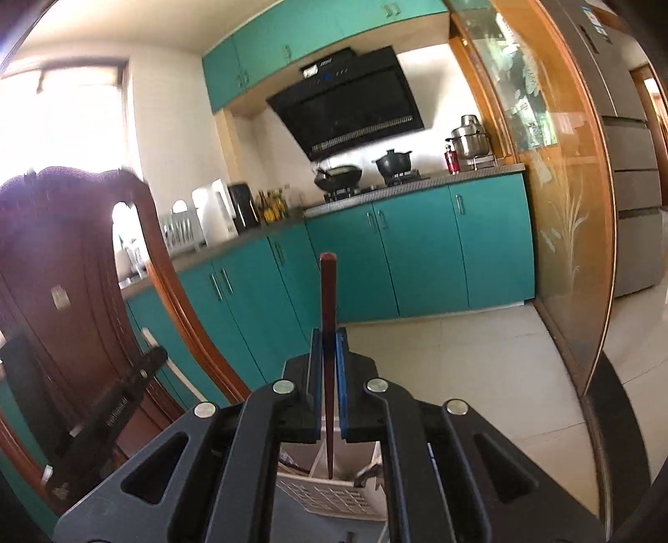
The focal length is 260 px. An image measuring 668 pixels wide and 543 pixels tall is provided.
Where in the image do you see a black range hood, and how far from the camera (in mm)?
(351, 105), 1392 mm

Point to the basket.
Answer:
[330, 497]

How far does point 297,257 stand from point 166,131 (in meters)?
1.182

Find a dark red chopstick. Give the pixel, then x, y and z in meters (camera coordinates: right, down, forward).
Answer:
(329, 334), at (-0.001, 0.029, 0.116)

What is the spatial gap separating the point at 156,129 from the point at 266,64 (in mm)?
832

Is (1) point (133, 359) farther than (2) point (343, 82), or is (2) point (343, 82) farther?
(2) point (343, 82)

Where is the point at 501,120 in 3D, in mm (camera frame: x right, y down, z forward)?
(1003, -888, 1072)

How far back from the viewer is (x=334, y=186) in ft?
4.911

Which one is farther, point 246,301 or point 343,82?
point 343,82

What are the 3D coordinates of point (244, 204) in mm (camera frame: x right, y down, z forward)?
(-467, -363, 1314)

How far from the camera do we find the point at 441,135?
1.442 metres

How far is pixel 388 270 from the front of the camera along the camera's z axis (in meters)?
1.405

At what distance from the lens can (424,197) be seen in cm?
119.6

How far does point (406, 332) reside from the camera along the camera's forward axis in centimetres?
138.9

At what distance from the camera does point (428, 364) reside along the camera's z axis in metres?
1.083

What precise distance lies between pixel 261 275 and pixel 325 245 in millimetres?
506

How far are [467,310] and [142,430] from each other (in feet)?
4.903

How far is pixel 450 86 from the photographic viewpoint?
1289mm

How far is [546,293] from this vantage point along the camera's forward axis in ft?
3.145

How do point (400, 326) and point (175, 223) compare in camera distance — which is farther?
point (400, 326)
